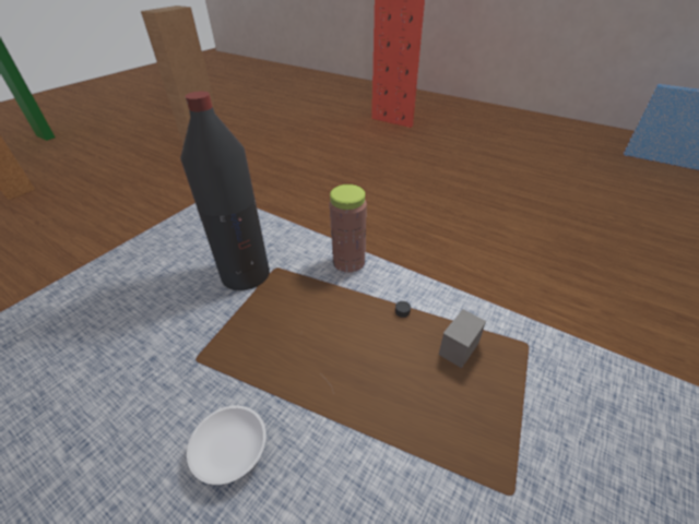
From the bowl at (226, 444) to the block at (461, 337) it is 32.5 cm.
In this image, the depth of the jar at (347, 227) is roughly 60.7 cm.
A string stretched from point (166, 155) to the jar at (347, 227) would measure 238.6 cm.
